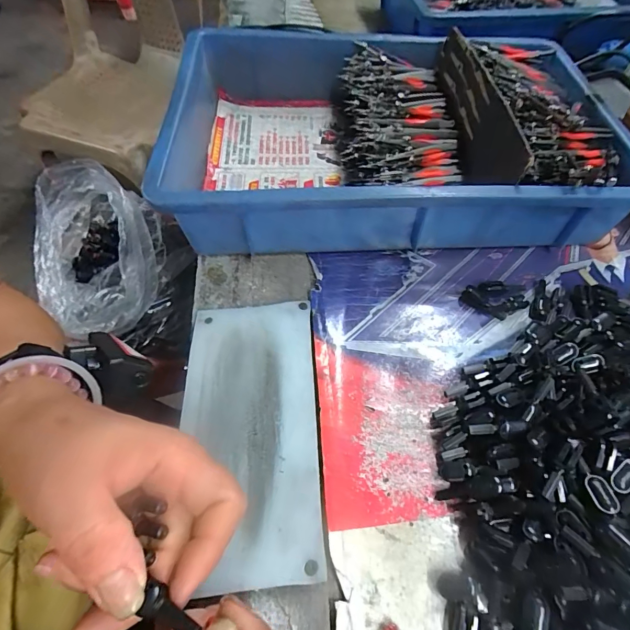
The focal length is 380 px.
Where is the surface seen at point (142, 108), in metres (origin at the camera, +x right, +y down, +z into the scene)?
(-0.467, -0.571, 1.139)

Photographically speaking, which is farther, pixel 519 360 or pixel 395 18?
pixel 395 18

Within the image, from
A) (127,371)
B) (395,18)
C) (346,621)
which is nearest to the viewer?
(346,621)

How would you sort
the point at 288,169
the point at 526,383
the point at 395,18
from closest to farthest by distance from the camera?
the point at 526,383 → the point at 288,169 → the point at 395,18

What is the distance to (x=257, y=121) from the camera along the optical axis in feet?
1.61

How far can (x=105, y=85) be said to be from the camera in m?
1.12

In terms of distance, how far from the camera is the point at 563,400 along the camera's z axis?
9.66 inches

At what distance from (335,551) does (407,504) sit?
0.05 m

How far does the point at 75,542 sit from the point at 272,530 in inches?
4.44

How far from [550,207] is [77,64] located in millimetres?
1276

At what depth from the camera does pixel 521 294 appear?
0.33 m

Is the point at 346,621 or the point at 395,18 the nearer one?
the point at 346,621

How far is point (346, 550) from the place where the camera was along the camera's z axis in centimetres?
23.1

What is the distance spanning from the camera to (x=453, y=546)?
0.23m

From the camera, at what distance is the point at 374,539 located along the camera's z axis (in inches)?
9.23

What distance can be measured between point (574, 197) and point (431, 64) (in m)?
0.27

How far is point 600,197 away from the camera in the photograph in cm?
29.0

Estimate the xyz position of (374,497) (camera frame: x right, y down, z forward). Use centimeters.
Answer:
(4.2, 12.2, 24.8)

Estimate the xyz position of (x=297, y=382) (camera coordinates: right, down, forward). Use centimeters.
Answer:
(-1.0, 5.1, 28.9)

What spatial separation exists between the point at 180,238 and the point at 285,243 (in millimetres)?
275

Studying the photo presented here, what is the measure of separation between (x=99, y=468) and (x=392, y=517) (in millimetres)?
171

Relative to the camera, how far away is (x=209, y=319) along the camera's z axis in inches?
12.71
